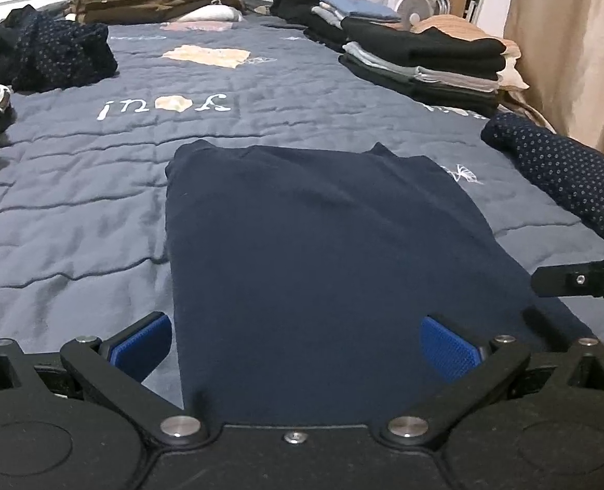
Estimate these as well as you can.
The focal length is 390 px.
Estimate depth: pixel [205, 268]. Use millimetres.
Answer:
235 millimetres
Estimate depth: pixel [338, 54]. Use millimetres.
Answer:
1018 millimetres
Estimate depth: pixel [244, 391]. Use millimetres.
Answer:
181 millimetres
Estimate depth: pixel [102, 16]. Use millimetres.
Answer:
1076 millimetres
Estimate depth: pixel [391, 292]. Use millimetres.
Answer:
248 millimetres
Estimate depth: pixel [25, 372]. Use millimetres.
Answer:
68 millimetres
